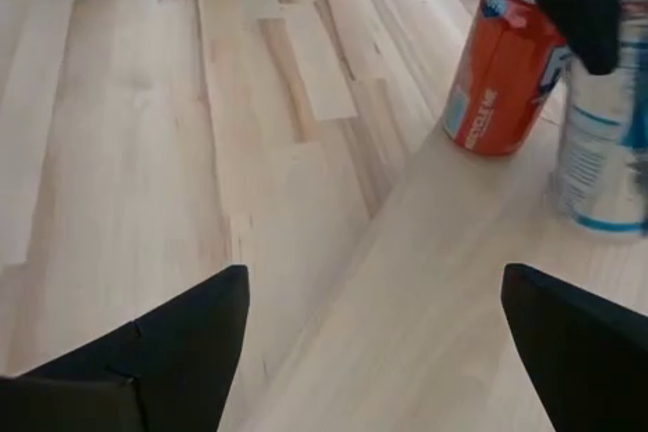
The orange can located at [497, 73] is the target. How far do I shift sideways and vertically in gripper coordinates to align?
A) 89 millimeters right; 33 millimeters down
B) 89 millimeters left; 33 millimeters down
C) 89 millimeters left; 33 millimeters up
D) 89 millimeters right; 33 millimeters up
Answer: D
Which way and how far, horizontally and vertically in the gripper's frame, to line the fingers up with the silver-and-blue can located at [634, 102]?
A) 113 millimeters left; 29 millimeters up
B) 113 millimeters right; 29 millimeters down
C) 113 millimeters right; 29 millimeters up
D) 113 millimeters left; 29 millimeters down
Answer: C
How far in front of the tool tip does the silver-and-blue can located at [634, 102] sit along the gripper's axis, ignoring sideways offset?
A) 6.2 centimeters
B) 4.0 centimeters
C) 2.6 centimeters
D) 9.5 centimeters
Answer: D
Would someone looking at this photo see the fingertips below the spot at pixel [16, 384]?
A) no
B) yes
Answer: A
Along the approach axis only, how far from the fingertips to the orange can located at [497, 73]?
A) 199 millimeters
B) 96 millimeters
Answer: A
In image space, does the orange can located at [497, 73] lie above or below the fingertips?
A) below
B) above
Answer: B
